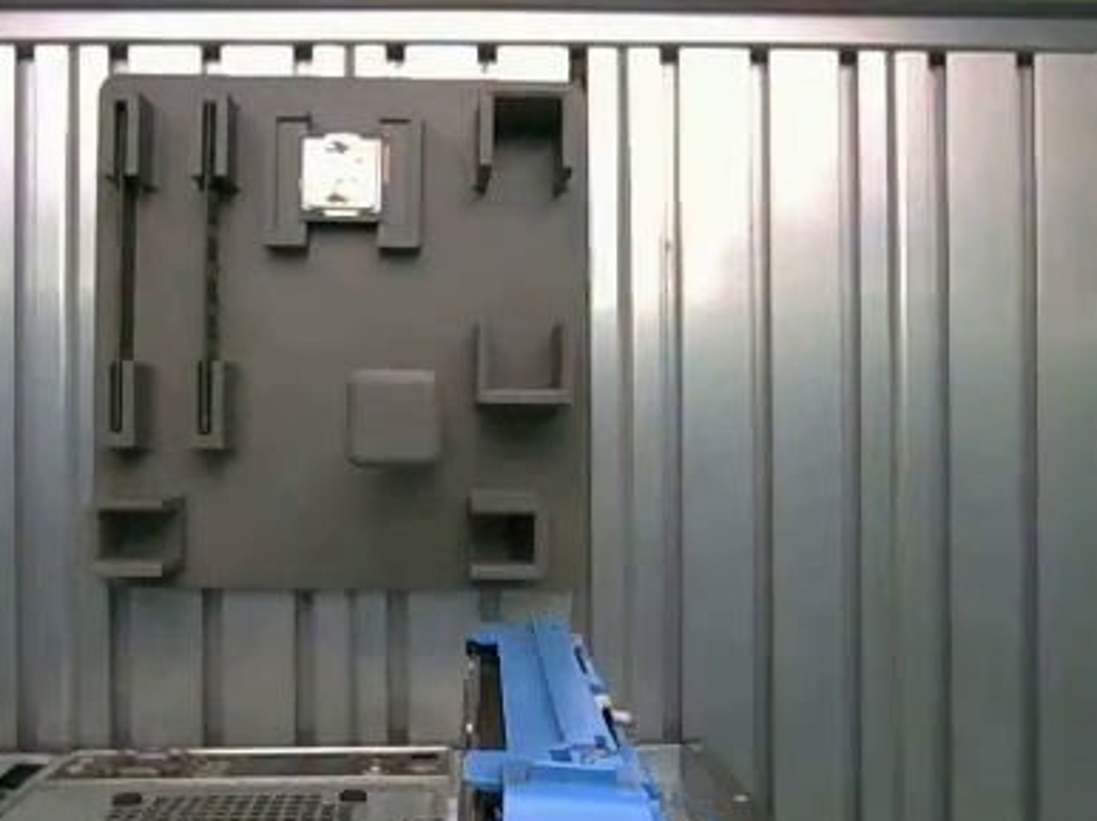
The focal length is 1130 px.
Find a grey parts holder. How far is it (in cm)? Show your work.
Pixel: (345, 285)
Opposite edges: (341, 590), (345, 81)
Size in pixels = √((345 - 341)² + (590 - 81)²) = 509 px
Real size ≈ 21.5 cm
Depth = focal length × real size / size in pixels = 1130 × 21.5 / 509 = 47.7 cm
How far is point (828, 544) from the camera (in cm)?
48.9
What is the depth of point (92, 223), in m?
0.479
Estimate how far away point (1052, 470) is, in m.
0.493
